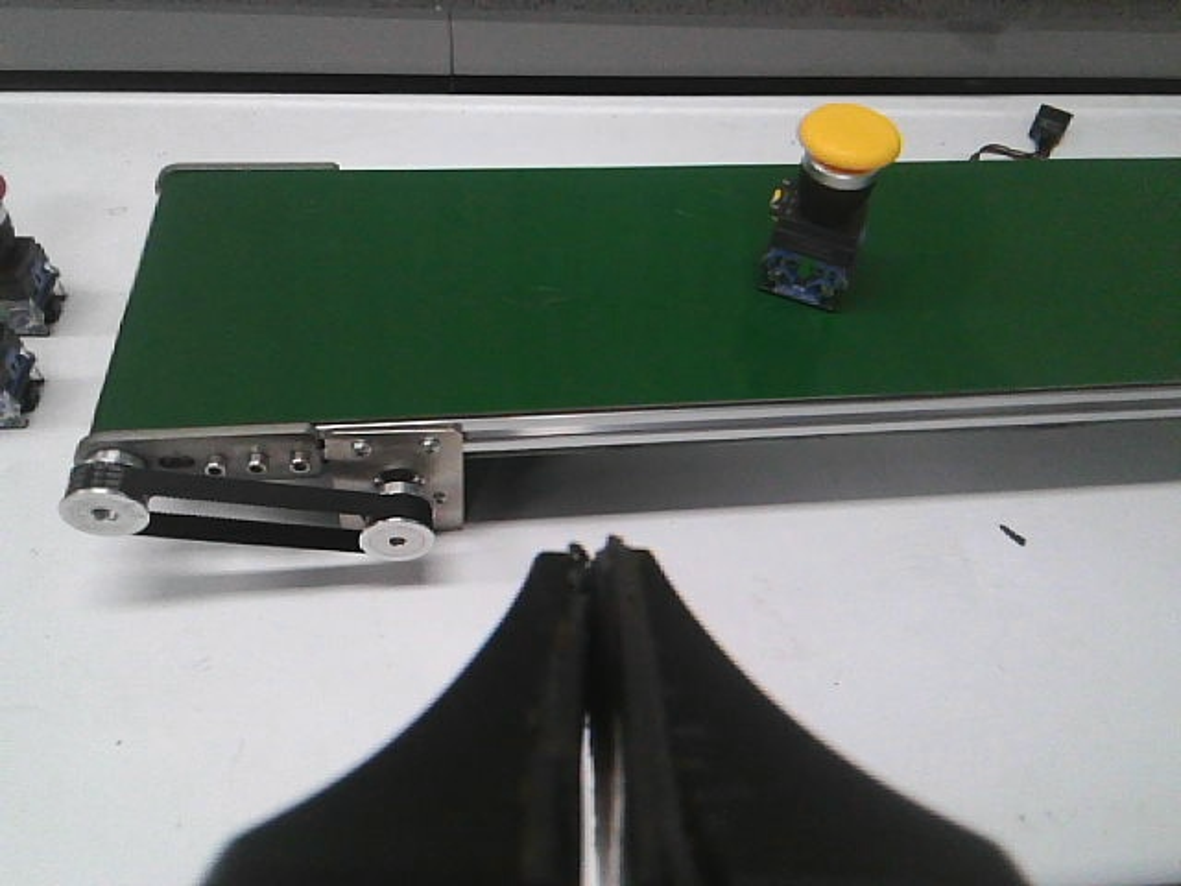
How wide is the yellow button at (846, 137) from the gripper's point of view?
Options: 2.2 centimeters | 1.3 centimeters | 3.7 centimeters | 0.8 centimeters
3.7 centimeters
